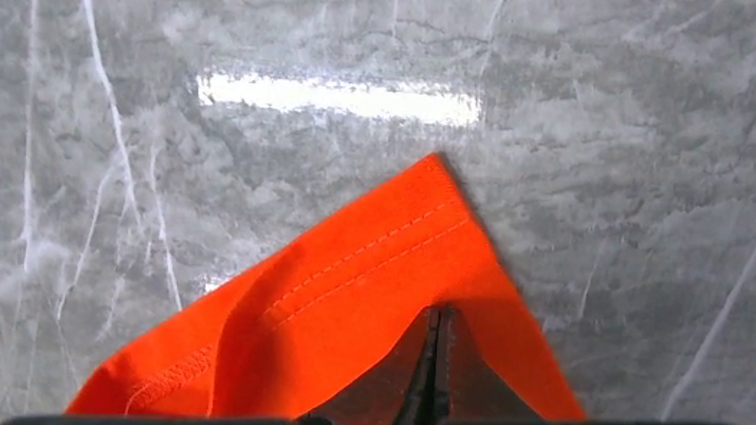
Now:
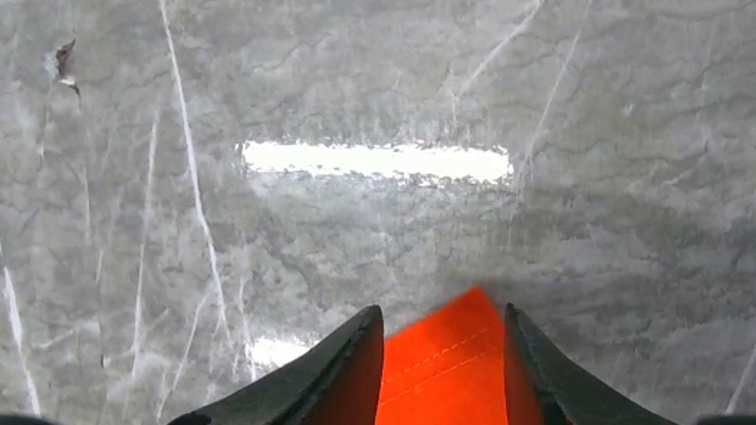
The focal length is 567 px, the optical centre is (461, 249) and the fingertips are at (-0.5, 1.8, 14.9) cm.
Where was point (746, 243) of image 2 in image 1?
out of view
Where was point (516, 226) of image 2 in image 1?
[487, 82]
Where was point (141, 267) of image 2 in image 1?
[29, 134]
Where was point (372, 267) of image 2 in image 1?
[312, 134]
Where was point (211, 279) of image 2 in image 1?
[116, 149]
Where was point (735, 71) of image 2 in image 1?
out of view
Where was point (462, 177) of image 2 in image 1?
[423, 20]
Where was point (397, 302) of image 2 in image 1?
[340, 178]
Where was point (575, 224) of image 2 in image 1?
[559, 81]
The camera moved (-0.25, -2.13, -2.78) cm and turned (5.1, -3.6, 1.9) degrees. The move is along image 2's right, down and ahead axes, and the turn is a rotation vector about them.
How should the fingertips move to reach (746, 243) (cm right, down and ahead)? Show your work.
Same point in image 1: out of view, so can't triangulate
Estimated depth ~ 14.9 cm
Right of the camera = (x - centre x) * depth / focal length = (746 - 461) * 14.9 / 567 = 7.5 cm
Down from the camera = (y - centre y) * depth / focal length = (243 - 249) * 14.9 / 567 = -0.2 cm
Offset = (right, down, depth) - fingertips = (7.5, -0.2, 14.9) - (-0.5, 1.8, 14.9) = (8.0, -2.0, 0.0) cm
Between the fingers? no
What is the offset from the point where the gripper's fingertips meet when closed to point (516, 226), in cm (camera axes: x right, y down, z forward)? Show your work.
Same point in image 1: (487, 82)
Lens distortion: small
Without the rotation = (487, 82) rotated by (-5.1, 3.6, -1.9) degrees = (517, 134)
Parallax in y = 134 - 226 = -92 px
Pixels from centre = 134 - 249 = -115 px
Depth = (focal length * move down - pixels from centre * move ahead) / parallax = (567 * (-2.13) - (-115) * (-2.78)) / (-92) = (-1207.71 - 319.7) / (-92) = -1527.41 / (-92) = 16.6 cm
Right of the camera = (x - centre x) * depth / focal length = (516 - 461) * 16.6 / 567 = 1.6 cm
Down from the camera = (y - centre y) * depth / focal length = (226 - 249) * 16.6 / 567 = -0.7 cm
Offset = (right, down, depth) - fingertips = (1.6, -0.7, 16.6) - (-0.5, 1.8, 14.9) = (2.1, -2.5, 1.7) cm
Between the fingers? no
